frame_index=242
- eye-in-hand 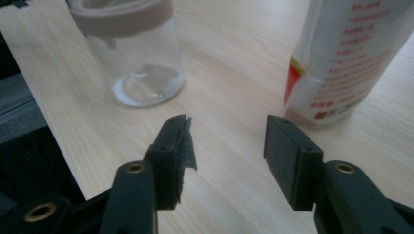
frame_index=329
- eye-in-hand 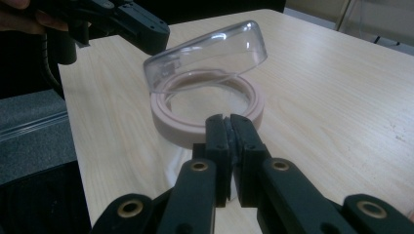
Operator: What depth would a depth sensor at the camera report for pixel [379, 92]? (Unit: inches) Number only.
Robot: 12.6
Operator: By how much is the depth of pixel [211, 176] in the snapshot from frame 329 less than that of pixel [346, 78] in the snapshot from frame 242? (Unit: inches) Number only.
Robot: 2.8
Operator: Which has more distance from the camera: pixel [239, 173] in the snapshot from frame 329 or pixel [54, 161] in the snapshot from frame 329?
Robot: pixel [54, 161] in the snapshot from frame 329
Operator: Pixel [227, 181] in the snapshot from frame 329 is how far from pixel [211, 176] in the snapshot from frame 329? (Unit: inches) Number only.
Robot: 0.5
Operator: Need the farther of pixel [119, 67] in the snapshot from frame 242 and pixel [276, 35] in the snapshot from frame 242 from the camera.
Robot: pixel [276, 35] in the snapshot from frame 242
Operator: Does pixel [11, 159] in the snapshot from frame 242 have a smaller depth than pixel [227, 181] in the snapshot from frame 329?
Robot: Nope.
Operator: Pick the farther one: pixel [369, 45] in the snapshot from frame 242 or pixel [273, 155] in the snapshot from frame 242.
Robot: pixel [369, 45] in the snapshot from frame 242
